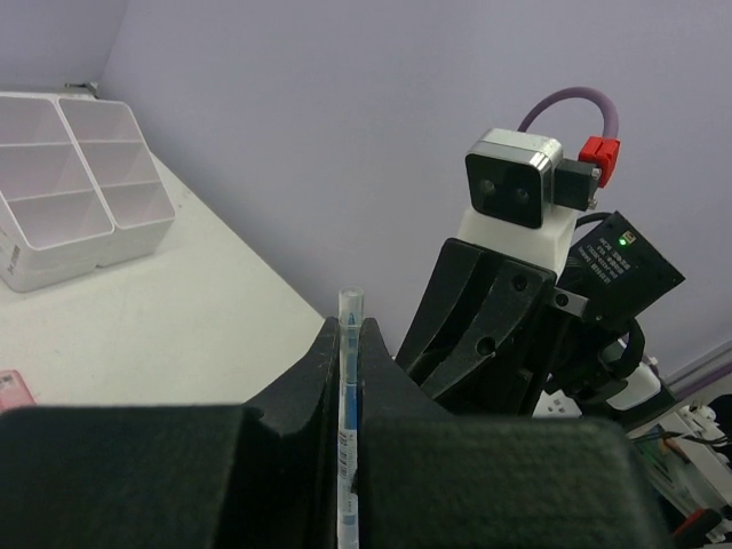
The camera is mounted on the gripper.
- Say how far the surface at column 442, row 387 is from the surface at column 137, row 77.
- 844 mm.
- What's the distance to the surface at column 137, row 77 from the camera position?
- 782 mm.
- Work out which of the surface at column 368, row 108 and the surface at column 650, row 168 is closer to the camera.
- The surface at column 650, row 168.
